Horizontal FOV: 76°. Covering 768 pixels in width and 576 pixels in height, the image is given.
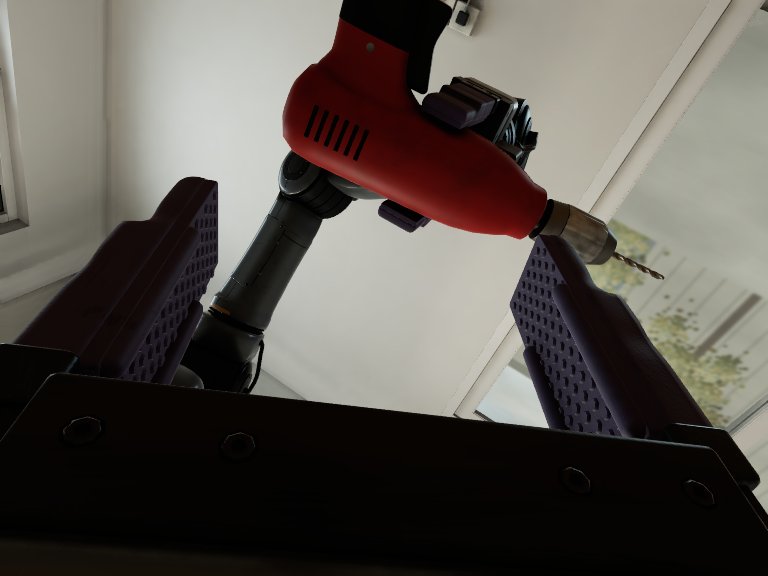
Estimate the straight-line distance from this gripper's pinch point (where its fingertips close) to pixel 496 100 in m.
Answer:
0.25

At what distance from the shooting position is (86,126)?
262.1 centimetres

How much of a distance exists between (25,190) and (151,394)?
308.7 centimetres

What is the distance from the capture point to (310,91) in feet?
0.95

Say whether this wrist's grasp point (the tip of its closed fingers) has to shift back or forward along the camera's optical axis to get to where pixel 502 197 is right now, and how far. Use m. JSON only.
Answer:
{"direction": "forward", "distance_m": 0.157}

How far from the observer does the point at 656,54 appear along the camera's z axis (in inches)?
59.26

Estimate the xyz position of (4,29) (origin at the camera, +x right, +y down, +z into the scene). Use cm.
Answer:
(-160.0, -109.0, 208.5)

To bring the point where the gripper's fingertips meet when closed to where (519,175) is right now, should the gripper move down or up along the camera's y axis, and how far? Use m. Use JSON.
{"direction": "up", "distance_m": 0.059}

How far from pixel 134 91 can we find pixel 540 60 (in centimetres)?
201.3

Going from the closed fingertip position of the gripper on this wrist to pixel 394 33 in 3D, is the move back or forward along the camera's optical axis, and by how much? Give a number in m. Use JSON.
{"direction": "forward", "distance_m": 0.128}

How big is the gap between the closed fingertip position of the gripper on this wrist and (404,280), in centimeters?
211.7

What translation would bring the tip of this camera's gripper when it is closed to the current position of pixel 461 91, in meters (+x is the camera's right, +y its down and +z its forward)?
(0.053, -0.117, 0.172)

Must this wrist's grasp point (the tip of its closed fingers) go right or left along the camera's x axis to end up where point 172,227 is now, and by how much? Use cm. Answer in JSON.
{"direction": "left", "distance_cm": 4.7}

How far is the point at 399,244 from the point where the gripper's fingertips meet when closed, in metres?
2.06

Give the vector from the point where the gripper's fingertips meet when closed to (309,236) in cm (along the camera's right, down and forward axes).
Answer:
(-10.9, -6.4, 58.4)

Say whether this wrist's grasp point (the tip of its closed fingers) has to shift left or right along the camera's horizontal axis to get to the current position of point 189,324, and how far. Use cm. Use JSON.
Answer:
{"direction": "left", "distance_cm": 4.6}

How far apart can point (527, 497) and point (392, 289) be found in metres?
2.26

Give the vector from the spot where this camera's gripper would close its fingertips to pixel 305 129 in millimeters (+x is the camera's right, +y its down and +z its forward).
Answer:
(-45, -83, 145)

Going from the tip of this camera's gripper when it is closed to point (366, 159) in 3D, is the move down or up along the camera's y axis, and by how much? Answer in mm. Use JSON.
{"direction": "up", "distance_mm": 66}

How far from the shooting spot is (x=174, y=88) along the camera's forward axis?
2400mm
